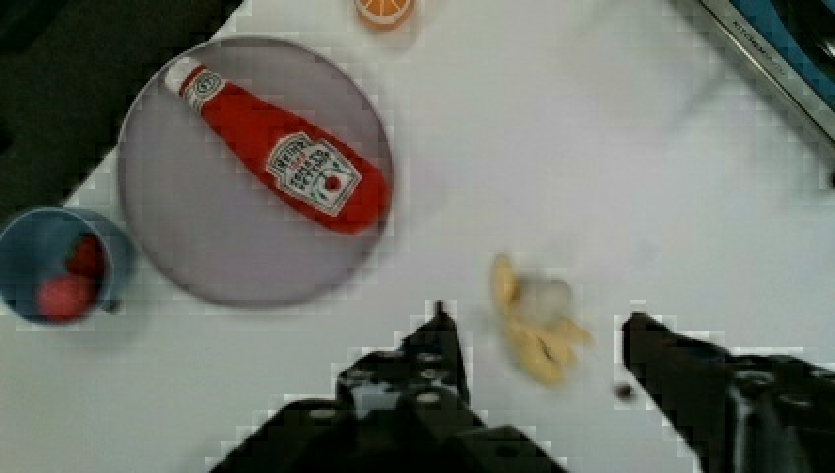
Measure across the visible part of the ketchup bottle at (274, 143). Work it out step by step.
True size ≈ 6.4 cm
Endpoints: (254, 174), (293, 115)
Apparent size = √((293 − 254)² + (174 − 115)²) = 71 px
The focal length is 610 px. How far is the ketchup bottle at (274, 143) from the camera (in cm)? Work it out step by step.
Distance from the camera = focal length × true size ÷ apparent size = 610 × 6.4 ÷ 71 = 55.0 cm
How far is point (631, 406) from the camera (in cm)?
58.4
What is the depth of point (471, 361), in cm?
58.3
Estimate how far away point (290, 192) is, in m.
0.54
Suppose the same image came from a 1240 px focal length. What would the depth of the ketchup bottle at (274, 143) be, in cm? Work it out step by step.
Distance from the camera = focal length × true size ÷ apparent size = 1240 × 6.4 ÷ 71 = 111.8 cm
